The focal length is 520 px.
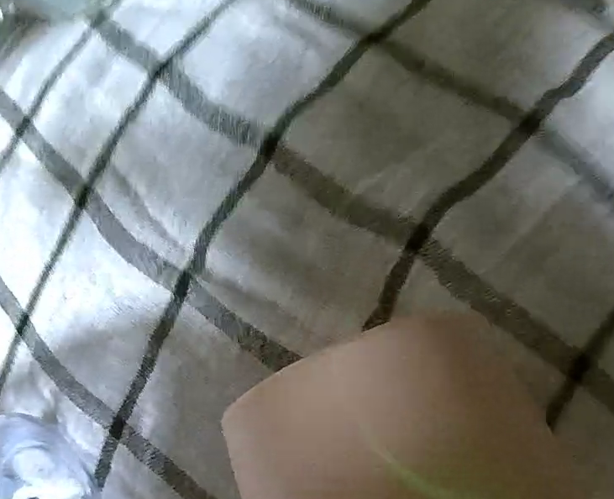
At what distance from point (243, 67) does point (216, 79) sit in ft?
0.04

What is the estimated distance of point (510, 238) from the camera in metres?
0.17

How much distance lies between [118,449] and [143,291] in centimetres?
6.0

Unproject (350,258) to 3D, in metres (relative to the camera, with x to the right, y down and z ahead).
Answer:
(0.015, 0.003, 0.179)

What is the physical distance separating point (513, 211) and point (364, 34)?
9.5 centimetres

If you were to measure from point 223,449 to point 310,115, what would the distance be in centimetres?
12.5

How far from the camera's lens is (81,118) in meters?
0.22

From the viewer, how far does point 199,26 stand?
21.6cm

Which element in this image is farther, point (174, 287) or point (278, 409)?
point (174, 287)

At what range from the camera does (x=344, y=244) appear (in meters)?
0.18

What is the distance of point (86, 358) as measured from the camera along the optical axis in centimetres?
19.1

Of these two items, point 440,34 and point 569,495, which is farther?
point 440,34

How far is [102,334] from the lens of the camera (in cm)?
19.2

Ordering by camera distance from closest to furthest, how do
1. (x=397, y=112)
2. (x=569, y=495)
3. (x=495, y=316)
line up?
(x=569, y=495) → (x=495, y=316) → (x=397, y=112)

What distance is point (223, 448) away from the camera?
6.81 inches

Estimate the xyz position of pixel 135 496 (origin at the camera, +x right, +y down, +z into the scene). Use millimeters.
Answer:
(-71, 87, 176)

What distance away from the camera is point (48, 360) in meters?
0.20

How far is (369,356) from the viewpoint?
9.6cm

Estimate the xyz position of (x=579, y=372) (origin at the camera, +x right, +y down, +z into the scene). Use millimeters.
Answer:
(92, 40, 155)

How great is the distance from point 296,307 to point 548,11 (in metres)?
0.15

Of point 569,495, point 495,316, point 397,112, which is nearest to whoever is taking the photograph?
point 569,495

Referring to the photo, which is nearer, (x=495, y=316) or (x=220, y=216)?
(x=495, y=316)

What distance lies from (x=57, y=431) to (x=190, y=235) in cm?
9.4
